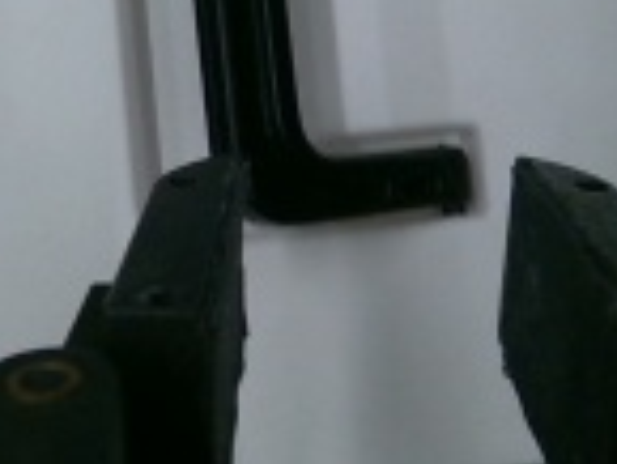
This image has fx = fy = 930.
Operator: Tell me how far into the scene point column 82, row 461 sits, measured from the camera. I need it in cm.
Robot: About 6.1 cm.
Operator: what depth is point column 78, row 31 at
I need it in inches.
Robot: About 6.0 in.
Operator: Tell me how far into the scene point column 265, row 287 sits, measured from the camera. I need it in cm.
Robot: About 15.9 cm.
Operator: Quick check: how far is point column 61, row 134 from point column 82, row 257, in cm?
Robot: About 2.1 cm.
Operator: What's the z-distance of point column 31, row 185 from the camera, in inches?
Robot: About 6.1 in.
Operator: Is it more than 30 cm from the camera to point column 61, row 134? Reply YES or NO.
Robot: NO.
